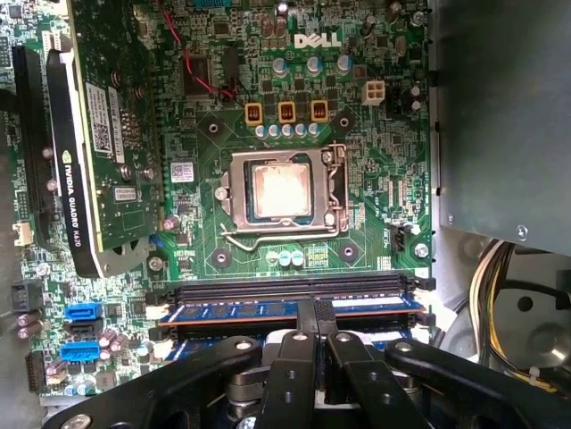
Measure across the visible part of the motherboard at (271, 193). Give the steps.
True span ≈ 24.4 cm
Endpoints: (13, 198), (429, 191)
Span in pixels = √((429 − 13)² + (198 − 191)²) = 416 px
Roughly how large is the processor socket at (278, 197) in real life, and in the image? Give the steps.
True span ≈ 7.3 cm
Endpoints: (221, 204), (347, 190)
Span in pixels = √((347 − 221)² + (204 − 190)²) = 127 px
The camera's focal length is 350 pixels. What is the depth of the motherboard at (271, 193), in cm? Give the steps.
Depth = focal length × true span ÷ span in pixels = 350 × 24.4 ÷ 416 = 20.5 cm
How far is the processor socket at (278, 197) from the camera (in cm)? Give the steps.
Depth = focal length × true span ÷ span in pixels = 350 × 7.3 ÷ 127 = 20.1 cm
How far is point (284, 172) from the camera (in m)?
0.200
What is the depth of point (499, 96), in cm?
15.3
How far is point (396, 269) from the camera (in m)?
0.210
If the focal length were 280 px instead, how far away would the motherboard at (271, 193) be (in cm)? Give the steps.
Depth = focal length × true span ÷ span in pixels = 280 × 24.4 ÷ 416 = 16.4 cm
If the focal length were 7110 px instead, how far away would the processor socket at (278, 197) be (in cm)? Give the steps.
Depth = focal length × true span ÷ span in pixels = 7110 × 7.3 ÷ 127 = 408.7 cm
